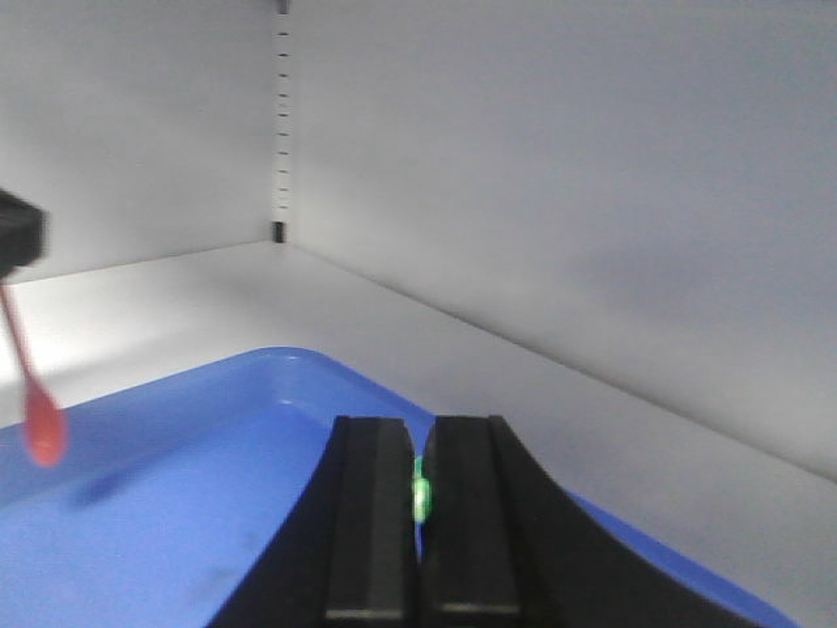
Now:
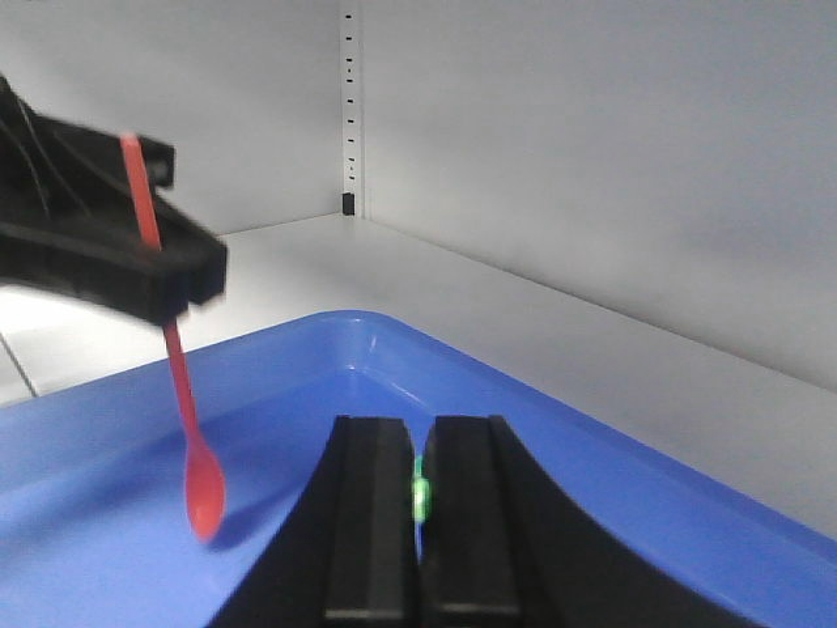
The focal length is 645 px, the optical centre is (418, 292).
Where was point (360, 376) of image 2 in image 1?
[296, 410]
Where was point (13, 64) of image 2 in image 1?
out of view
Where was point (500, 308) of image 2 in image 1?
[424, 342]
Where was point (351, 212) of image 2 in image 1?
[280, 240]
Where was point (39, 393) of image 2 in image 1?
out of view
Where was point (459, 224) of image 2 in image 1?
[387, 259]
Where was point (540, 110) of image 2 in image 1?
[465, 161]
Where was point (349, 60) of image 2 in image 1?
[283, 96]
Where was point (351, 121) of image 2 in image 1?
[284, 153]
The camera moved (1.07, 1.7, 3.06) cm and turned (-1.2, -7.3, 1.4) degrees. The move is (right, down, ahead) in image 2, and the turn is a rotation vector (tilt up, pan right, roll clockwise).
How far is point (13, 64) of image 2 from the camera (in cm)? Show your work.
Match in image 1: out of view, so can't triangulate
Depth by eye: about 47.6 cm
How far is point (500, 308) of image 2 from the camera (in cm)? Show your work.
Match in image 1: (424, 342)
Lens distortion: small
Without the rotation = (424, 342) rotated by (1.2, 7.3, -1.4) degrees = (508, 328)
Shift in y = 328 - 308 = 20 px
Pixels from centre = 328 - 292 = 36 px
Depth = (focal length * move down - pixels from centre * move ahead) / shift = (645 * 1.7 - 36 * 3.06) / 20 = (1096.5 - 110.16) / 20 = 986.34 / 20 = 49.3 cm
